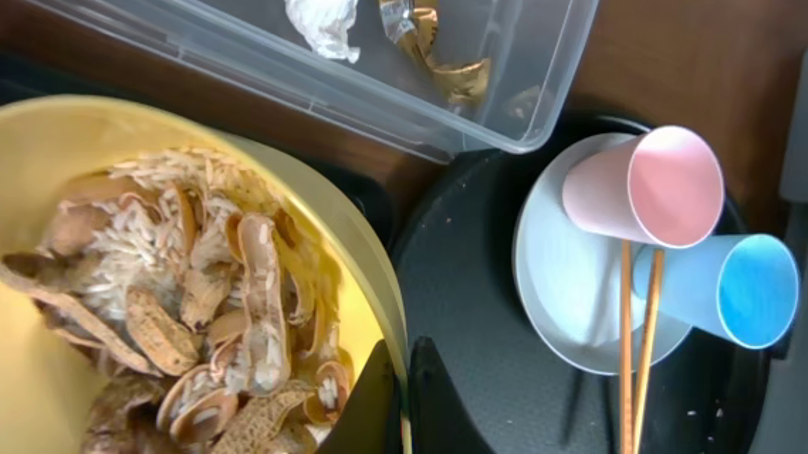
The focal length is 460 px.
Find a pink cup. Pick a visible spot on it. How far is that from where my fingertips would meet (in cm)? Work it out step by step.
Where the fingertips would meet: pixel (405, 362), depth ≈ 9.5 cm
Pink cup: pixel (643, 190), depth ≈ 30.0 cm
Forward = object depth - fingertip depth = 30.0 - 9.5 = 20.5 cm
Right of the fingertips ≈ 15.4 cm
Down from the fingertips ≈ -4.0 cm
Distance = √(forward² + right² + down²) = √(20.5² + 15.4² + (-4.0)²) = 26.0 cm
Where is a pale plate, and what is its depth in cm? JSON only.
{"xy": [565, 257], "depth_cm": 36.5}
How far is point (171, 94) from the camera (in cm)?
28.8
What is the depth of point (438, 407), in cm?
6.5
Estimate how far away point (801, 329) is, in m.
0.39
